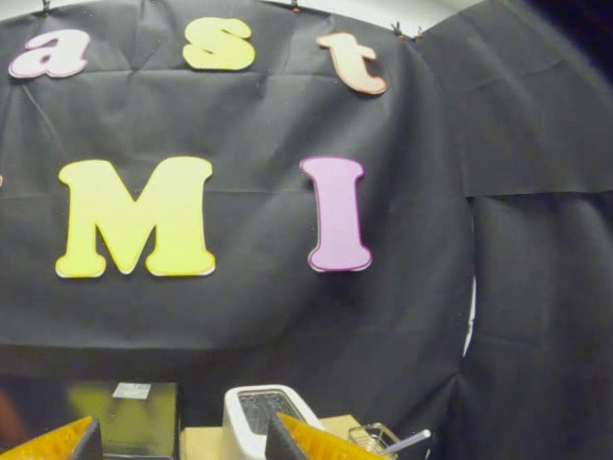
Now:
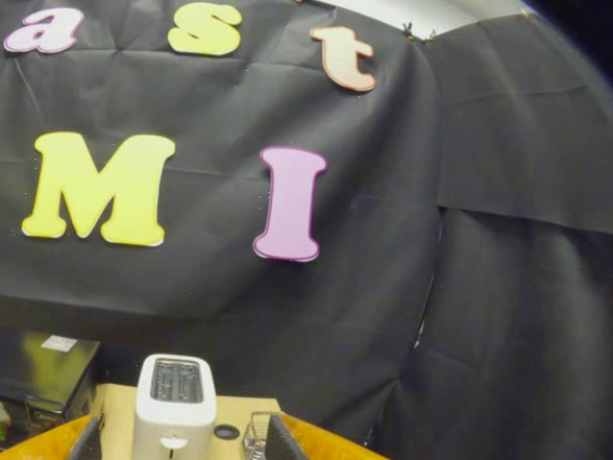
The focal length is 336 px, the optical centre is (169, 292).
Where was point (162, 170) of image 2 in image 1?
[202, 192]
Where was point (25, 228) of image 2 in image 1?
[60, 269]
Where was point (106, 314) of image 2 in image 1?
[162, 354]
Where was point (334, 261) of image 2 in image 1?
[383, 266]
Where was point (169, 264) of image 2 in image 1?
[223, 291]
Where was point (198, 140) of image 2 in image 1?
[233, 158]
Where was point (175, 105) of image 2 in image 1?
[203, 124]
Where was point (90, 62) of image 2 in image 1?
[106, 84]
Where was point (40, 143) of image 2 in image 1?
[64, 174]
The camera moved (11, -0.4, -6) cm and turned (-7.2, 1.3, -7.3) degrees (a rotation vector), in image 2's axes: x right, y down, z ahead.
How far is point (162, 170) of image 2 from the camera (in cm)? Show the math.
Match in image 1: (202, 192)
Lens distortion: too large to triangulate
Depth by eye ≈ 73.1 cm
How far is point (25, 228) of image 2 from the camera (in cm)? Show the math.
Match in image 1: (60, 269)
Lens distortion: too large to triangulate
Depth by eye ≈ 77.4 cm
